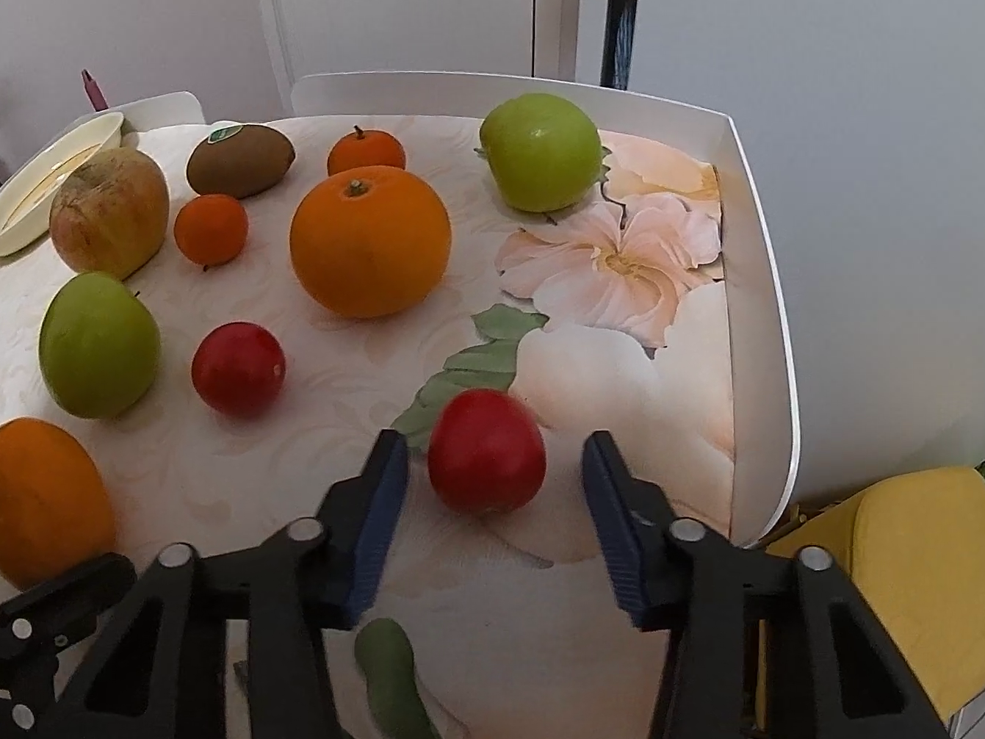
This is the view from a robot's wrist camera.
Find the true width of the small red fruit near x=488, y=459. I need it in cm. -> That'd be about 2.9 centimeters.
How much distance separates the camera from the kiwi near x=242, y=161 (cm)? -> About 19.6 centimeters.
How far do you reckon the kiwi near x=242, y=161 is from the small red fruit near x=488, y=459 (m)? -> About 0.197 meters, straight-line.
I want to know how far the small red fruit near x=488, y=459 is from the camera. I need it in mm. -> Roughly 102 millimeters.
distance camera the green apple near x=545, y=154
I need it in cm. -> The camera is 16.5 centimeters from the green apple near x=545, y=154.
